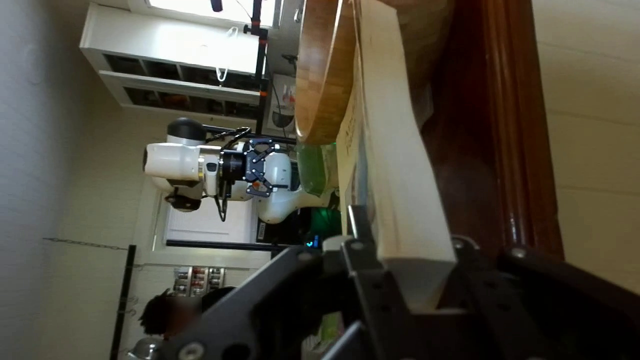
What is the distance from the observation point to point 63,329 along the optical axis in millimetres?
2504

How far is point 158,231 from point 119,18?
1542 millimetres

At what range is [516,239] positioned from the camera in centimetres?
25.5

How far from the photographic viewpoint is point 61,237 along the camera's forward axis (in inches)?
105.86

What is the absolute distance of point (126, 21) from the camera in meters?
2.44

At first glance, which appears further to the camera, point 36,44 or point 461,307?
point 36,44

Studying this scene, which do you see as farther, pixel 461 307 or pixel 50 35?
pixel 50 35

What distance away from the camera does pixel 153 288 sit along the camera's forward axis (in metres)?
2.75

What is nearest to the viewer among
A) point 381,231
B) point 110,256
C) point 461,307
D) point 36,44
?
point 461,307

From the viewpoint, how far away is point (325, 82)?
0.30 m

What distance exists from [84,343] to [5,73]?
5.830 feet

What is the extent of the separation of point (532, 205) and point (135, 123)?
3.36 metres

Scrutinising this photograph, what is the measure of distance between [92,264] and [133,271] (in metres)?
0.29

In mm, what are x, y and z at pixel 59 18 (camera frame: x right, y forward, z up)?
(-1834, 2565, 1147)

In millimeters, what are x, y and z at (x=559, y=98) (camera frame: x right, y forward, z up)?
(244, 377, 86)

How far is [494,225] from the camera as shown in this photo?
27.0 centimetres

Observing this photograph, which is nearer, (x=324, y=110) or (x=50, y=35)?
(x=324, y=110)

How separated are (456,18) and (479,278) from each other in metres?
0.31

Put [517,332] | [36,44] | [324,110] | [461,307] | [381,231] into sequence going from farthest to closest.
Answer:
[36,44] > [324,110] > [381,231] > [461,307] > [517,332]

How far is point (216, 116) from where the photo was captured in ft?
10.64

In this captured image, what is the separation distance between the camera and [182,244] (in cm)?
140.3

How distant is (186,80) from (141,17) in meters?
0.48

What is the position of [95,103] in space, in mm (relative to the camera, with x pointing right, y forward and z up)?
(-1899, 3071, 665)
